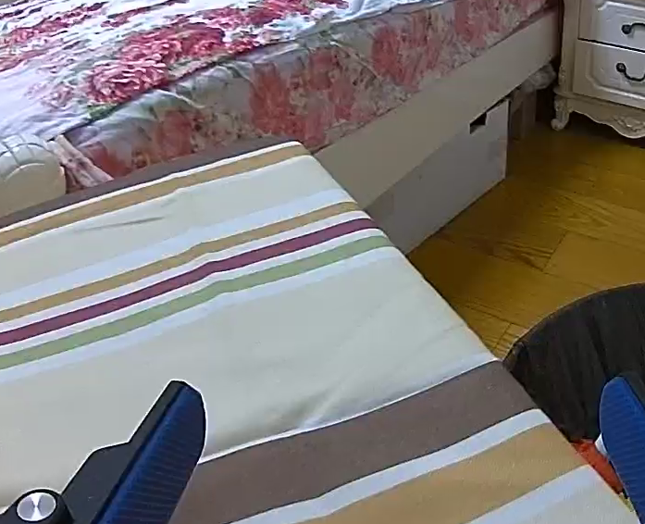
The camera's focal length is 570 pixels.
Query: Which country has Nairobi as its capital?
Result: Nairobi is the capital of Kenya.
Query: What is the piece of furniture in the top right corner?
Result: It's a white chest or nightstand with drawers and dark handles.
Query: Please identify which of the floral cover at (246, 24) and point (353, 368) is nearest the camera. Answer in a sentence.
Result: In this photo, of the floral cover at (246, 24) and point (353, 368), the one closer to the camera is point (353, 368).
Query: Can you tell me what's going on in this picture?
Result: A gripper with blue-padded fingers is held over a striped cloth-covered surface in a bedroom, with a flowery bed, a white set of drawers and a wooden floor beyond.
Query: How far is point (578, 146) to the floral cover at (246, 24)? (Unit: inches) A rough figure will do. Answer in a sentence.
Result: Point (578, 146) and the floral cover at (246, 24) are 50 inches apart.
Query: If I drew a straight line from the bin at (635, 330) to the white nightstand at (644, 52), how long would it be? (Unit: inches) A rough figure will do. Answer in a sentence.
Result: The vector from the bin at (635, 330) to the white nightstand at (644, 52) has a length of 58 inches.
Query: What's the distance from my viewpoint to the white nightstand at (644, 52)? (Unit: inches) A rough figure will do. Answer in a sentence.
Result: The range from the camera to the white nightstand at (644, 52) is 55 inches.
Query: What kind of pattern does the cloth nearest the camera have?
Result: It has stripes of brown, tan, white, green and dark red on a cream background.
